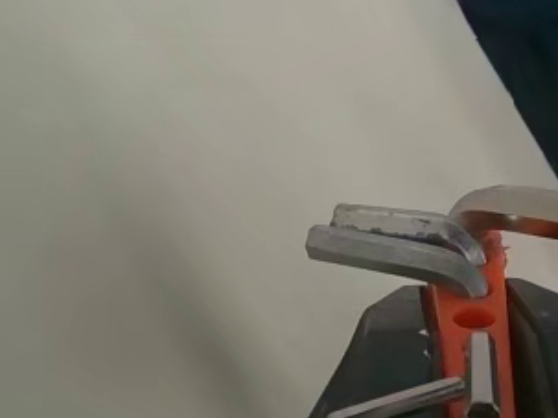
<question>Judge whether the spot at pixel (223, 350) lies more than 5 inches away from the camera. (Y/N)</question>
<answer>Y</answer>
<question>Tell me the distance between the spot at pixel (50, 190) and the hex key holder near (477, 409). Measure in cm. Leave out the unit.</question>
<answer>10.8</answer>
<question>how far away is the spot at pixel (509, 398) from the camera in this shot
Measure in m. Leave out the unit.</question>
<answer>0.068</answer>
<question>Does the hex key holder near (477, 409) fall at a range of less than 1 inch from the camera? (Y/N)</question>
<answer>N</answer>
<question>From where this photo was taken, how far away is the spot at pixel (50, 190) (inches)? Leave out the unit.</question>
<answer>5.9</answer>
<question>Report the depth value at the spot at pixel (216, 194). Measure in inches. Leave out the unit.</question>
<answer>7.5</answer>
